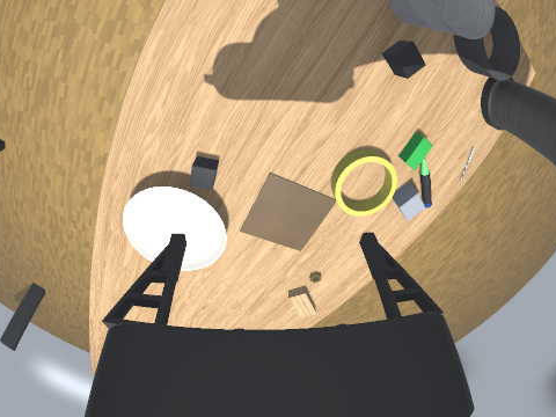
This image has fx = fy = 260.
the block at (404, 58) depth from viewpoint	22.8 centimetres
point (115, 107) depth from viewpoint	101.8 centimetres
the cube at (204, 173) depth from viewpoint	29.5 centimetres
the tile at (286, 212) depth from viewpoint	37.0 centimetres
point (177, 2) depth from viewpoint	20.2 centimetres
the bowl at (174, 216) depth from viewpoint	35.8 centimetres
